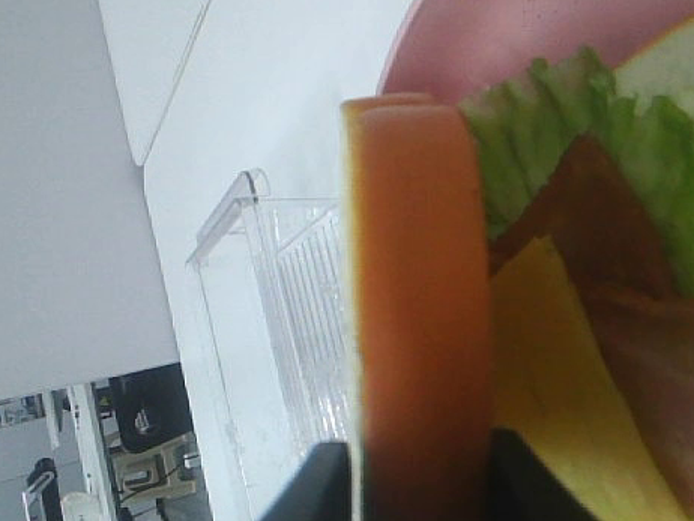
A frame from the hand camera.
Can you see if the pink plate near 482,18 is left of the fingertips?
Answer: no
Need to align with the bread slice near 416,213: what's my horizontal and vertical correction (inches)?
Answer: 0.1 to the right, then 1.8 up
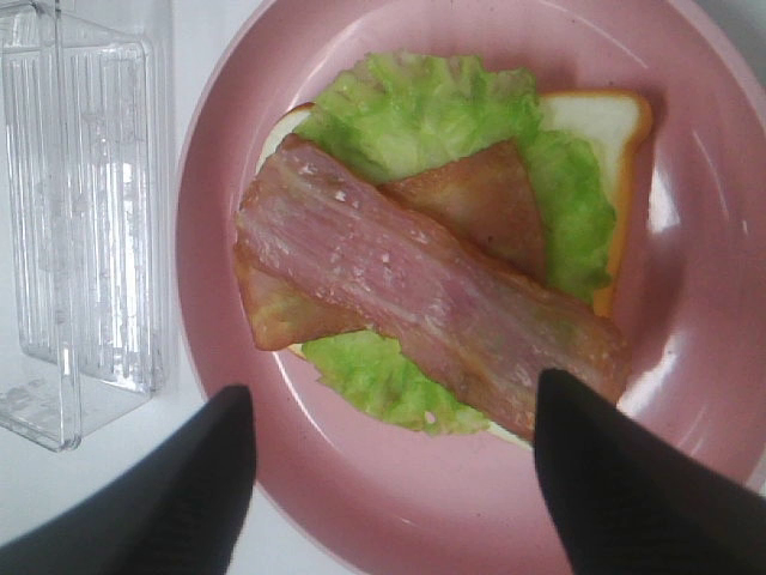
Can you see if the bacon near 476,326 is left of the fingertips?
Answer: no
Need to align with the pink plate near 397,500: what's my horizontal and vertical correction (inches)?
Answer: 0.3 to the right, then 3.6 down
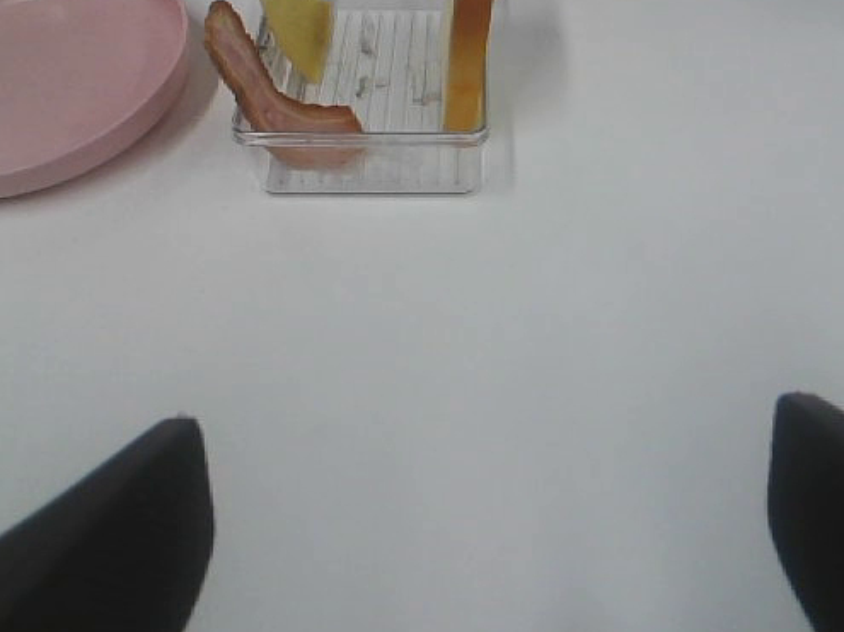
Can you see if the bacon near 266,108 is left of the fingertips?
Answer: yes
